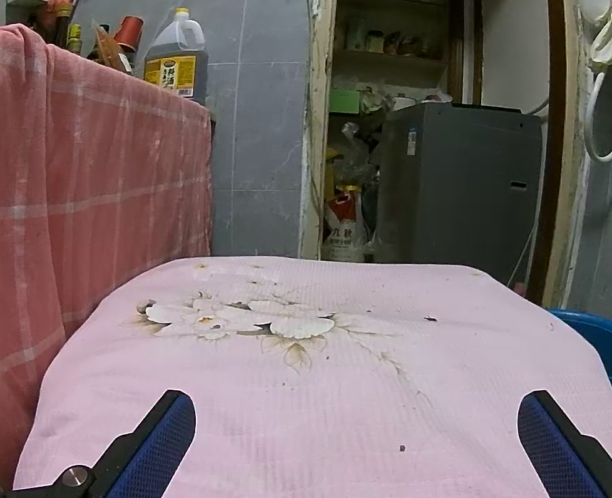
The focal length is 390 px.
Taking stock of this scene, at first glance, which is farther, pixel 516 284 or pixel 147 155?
pixel 516 284

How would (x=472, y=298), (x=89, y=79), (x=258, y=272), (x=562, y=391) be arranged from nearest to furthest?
(x=562, y=391) < (x=89, y=79) < (x=472, y=298) < (x=258, y=272)

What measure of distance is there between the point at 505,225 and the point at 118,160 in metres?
1.283

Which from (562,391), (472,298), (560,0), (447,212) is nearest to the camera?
(562,391)

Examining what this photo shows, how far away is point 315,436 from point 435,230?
1177 mm

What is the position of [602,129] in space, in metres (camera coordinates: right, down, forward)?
(0.801, -0.359, 0.794)

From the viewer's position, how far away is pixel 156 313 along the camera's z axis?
1.044 feet

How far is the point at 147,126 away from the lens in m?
0.458

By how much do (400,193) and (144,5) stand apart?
1098 mm

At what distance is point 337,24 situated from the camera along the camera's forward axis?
1.939m

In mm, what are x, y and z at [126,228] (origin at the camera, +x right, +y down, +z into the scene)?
(-222, -28, 437)

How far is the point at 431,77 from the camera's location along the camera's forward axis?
2013mm

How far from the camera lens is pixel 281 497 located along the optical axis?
0.144 m

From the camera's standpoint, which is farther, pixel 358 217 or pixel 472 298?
pixel 358 217

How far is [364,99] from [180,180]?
5.249ft

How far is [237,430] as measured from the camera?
0.611 ft

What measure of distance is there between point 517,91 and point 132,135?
160.8 centimetres

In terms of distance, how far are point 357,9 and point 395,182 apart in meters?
1.226

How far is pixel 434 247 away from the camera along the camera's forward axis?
127.4 cm

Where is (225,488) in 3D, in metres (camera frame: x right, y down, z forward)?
(-0.040, 0.108, 0.148)

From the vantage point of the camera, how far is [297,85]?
0.819 metres

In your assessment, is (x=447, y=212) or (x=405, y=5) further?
(x=405, y=5)

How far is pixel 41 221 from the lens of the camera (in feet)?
0.837
